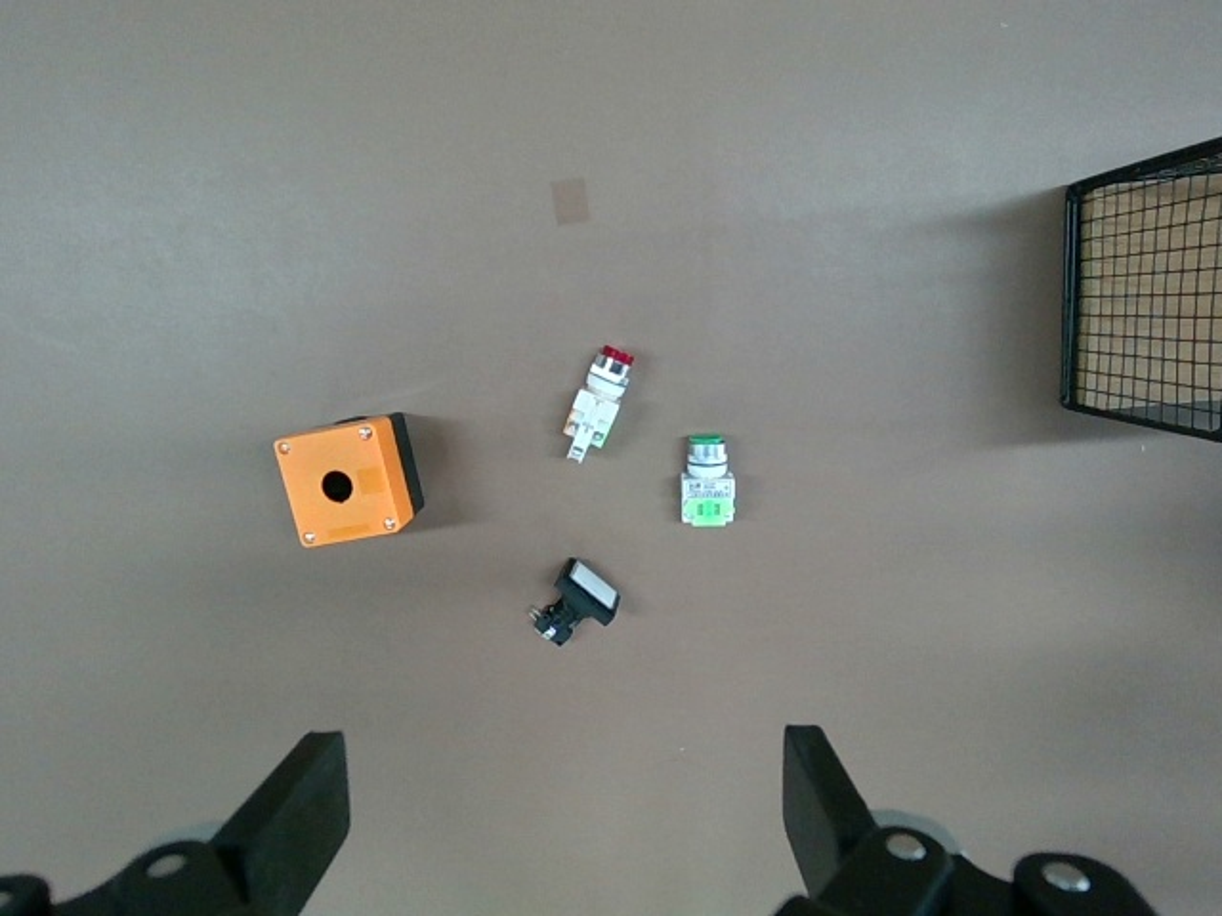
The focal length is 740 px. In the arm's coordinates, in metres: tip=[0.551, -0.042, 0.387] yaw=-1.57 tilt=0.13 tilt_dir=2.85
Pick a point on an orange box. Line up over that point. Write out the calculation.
Orange box: pixel (350, 476)
Spot straight below the gripper: (622, 435)
Error right in the image ≈ -0.182 m
Error up in the image ≈ -0.013 m
Image right, in the arm's axes = (cos(yaw), sin(yaw)) = (cos(-1.57), sin(-1.57)) = (0.001, -1.000)
Image up, in the arm's axes = (-sin(yaw), cos(yaw)) = (1.000, 0.001)
Move = error right × image right + error up × image up = -0.182 × (0.001, -1.000) + (-0.013) × (1.000, 0.001) = (-0.013, 0.182) m
Target = tip + move = (0.551, -0.042) + (-0.013, 0.182) = (0.538, 0.140) m
Distance to move = √((-0.013)² + 0.182²) = 0.182 m
Lined up already (within 0.02 m)? 0.182 ≥ 0.02, so no
